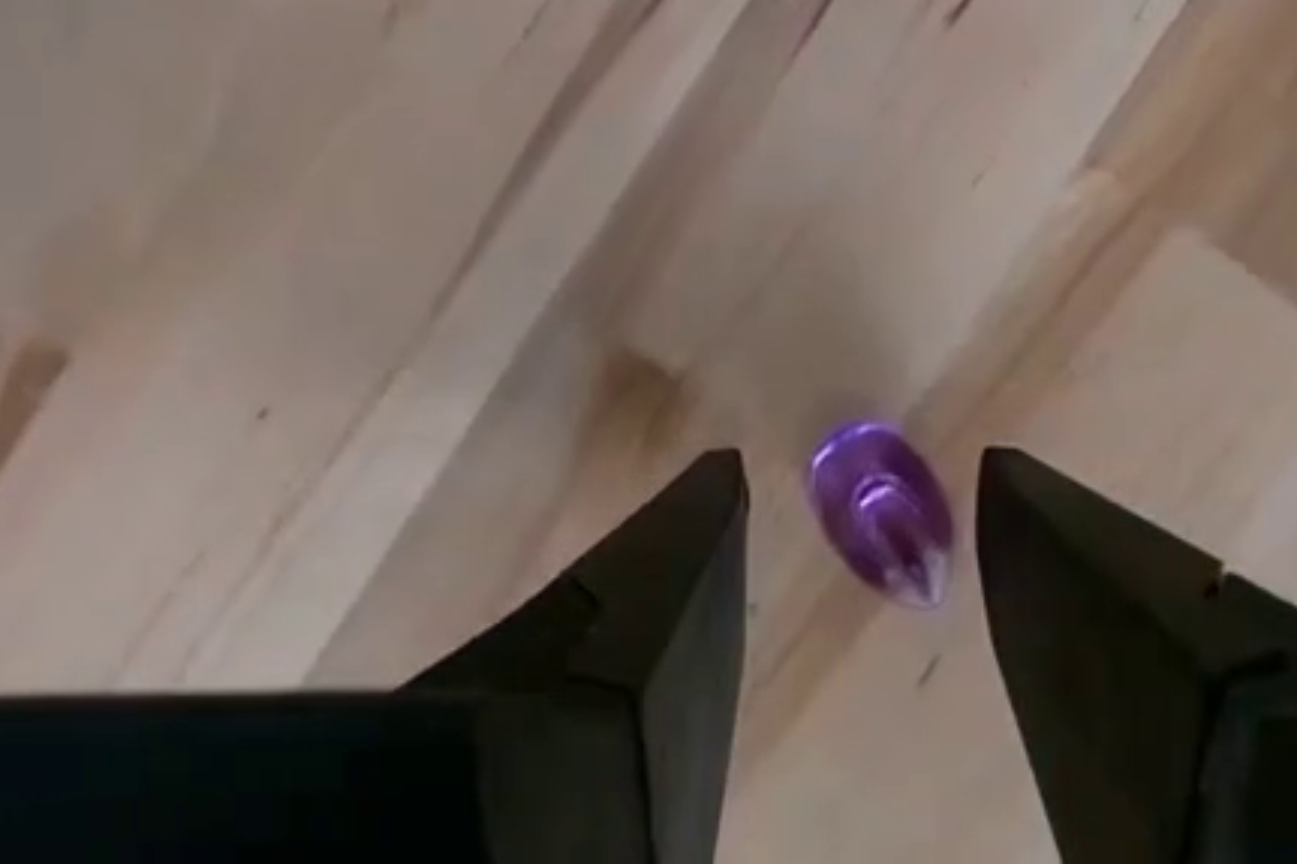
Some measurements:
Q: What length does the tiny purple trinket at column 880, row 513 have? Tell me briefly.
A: 0.025 meters, roughly.
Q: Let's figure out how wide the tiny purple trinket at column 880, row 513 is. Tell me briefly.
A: Approximately 0.015 meters.
